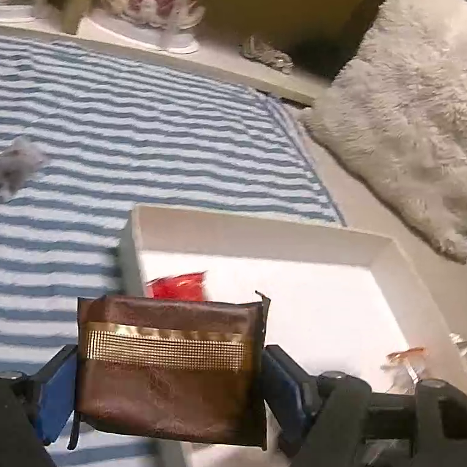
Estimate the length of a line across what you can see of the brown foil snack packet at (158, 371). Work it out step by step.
Actual span ≈ 5.2 cm
Edge pixels: (79, 370), (257, 374)
Span in the image = √((257 − 79)² + (374 − 370)²) = 178 px
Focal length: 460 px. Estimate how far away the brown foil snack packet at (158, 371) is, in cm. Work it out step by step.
Depth = focal length × actual span / span in the image = 460 × 5.2 / 178 = 13.4 cm
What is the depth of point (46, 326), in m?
0.31
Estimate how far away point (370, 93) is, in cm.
63.1
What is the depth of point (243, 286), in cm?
41.8
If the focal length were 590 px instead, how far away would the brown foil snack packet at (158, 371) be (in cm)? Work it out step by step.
Depth = focal length × actual span / span in the image = 590 × 5.2 / 178 = 17.2 cm
